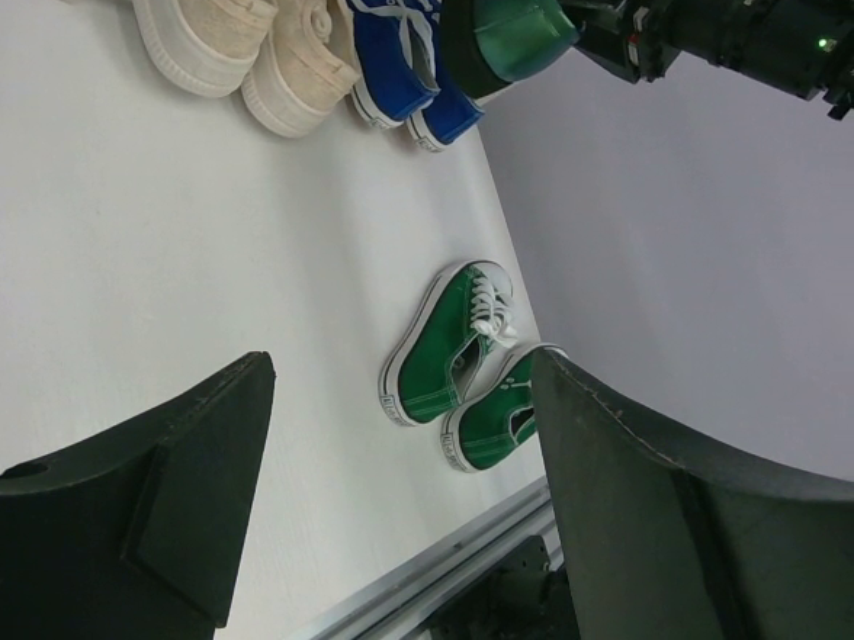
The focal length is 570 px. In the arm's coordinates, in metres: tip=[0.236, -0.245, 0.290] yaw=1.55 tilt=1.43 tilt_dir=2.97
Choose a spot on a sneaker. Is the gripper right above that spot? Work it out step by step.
Sneaker: at (465, 312)
Where the gripper would land: (51, 486)
Offset right in the picture: about 0.318 m
Offset up in the picture: about 0.205 m
Picture right, in the arm's axes = (cos(yaw), sin(yaw)) = (cos(1.55), sin(1.55)) = (0.021, 1.000)
Picture up, in the arm's axes = (-sin(yaw), cos(yaw)) = (-1.000, 0.021)
Move = offset right * picture right + offset up * picture up = 0.318 * (0.021, 1.000) + 0.205 * (-1.000, 0.021) = (-0.198, 0.322) m
Target = tip + move = (0.236, -0.245) + (-0.198, 0.322) = (0.038, 0.077) m
Distance to move = sqrt((-0.198)^2 + 0.322^2) = 0.378 m
Lined up (within 0.02 m)? 0.378 >= 0.02, so no
